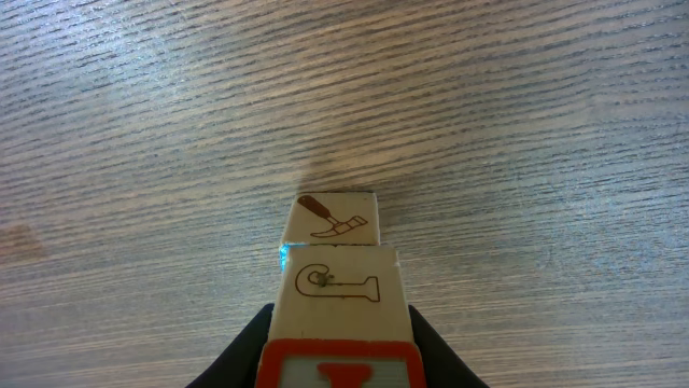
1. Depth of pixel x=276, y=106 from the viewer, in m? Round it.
0.11 m.
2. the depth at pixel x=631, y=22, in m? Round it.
0.09 m.
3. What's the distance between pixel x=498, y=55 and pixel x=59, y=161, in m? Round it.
0.15 m.
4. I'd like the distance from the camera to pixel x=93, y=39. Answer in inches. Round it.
4 in.
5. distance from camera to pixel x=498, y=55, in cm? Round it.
10 cm.
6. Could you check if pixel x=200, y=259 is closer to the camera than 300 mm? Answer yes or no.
Yes.
